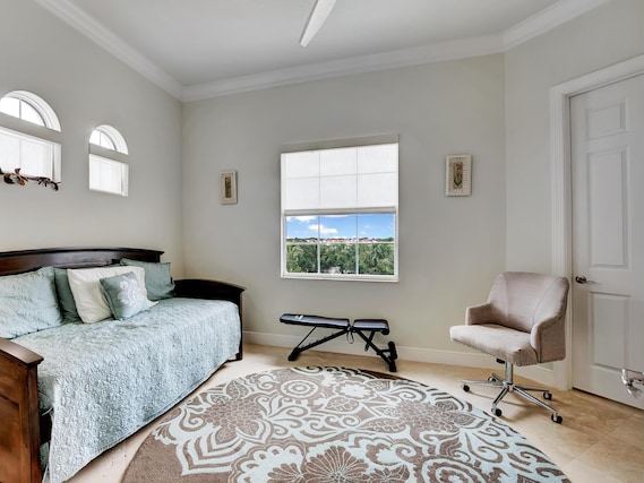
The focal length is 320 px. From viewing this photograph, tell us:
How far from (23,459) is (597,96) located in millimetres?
3997

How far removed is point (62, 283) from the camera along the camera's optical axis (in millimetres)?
2198

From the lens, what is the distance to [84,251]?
2537 millimetres

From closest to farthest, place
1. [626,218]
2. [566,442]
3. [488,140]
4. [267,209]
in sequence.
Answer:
[566,442], [626,218], [488,140], [267,209]

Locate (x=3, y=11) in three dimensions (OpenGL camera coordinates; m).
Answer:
(-2.14, 1.54, -2.05)

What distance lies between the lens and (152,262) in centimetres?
313

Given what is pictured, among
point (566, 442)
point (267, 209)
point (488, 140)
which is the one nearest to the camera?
point (566, 442)

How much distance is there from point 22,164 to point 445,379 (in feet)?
12.0

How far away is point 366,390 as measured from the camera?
8.07 feet

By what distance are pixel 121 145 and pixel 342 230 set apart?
234 cm

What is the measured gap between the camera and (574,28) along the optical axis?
2525 millimetres

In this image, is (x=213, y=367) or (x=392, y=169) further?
(x=392, y=169)

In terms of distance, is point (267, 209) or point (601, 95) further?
point (267, 209)

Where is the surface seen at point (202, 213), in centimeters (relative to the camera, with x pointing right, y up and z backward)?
(-142, 33, -370)

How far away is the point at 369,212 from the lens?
327cm

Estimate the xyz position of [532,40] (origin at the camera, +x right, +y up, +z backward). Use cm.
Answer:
(176, 169, -275)

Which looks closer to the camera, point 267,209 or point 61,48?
point 61,48

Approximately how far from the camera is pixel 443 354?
3.04m

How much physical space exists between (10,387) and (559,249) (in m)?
3.44

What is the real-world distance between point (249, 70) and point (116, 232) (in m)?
2.15

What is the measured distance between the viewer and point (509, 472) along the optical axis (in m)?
1.64

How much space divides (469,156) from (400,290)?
1385mm

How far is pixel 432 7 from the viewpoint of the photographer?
8.28 feet
